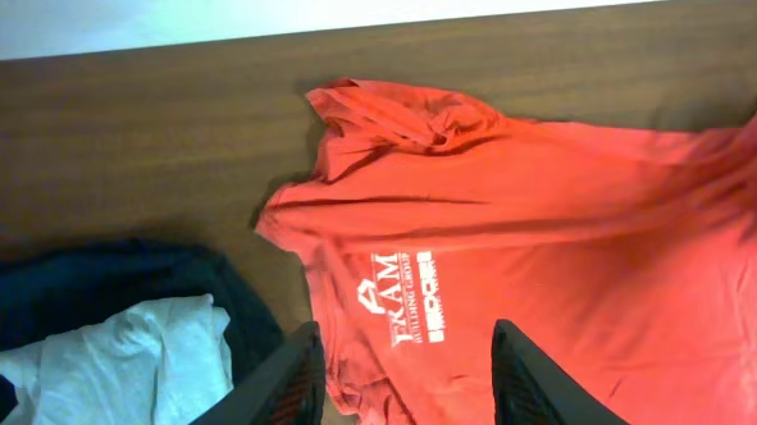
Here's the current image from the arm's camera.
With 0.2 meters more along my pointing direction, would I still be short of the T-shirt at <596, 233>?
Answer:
Yep.
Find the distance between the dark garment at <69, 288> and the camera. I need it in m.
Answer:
0.393 meters.
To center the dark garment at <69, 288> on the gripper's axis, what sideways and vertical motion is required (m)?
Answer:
Left by 0.327 meters, down by 0.181 meters.
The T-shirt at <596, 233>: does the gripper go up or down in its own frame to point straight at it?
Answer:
Down.
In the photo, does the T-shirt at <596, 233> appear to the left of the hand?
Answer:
Nope.
